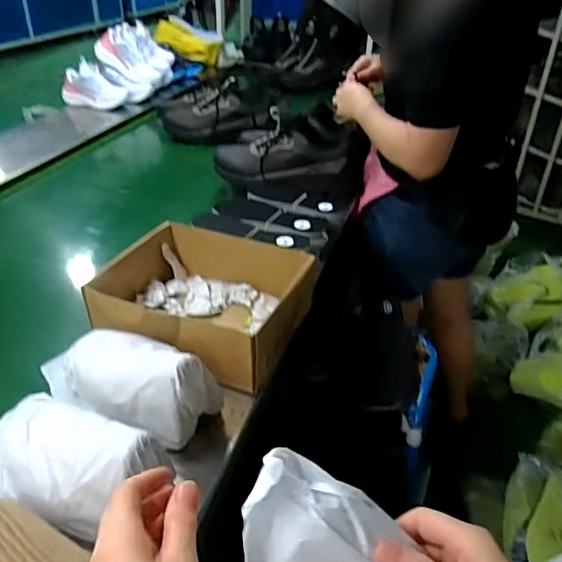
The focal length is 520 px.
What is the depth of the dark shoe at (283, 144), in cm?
117.6
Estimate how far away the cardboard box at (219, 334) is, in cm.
76.6
